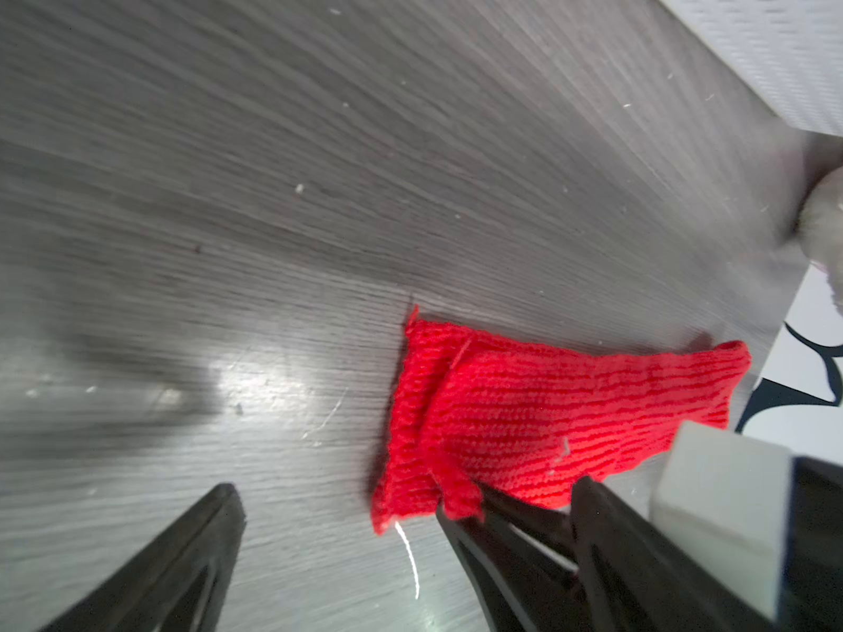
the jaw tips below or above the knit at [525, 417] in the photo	below
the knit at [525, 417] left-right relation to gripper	right
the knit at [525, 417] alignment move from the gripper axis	right: 0.063 m, down: 0.039 m
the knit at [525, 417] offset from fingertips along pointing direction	0.072 m
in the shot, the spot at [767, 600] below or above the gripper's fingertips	below
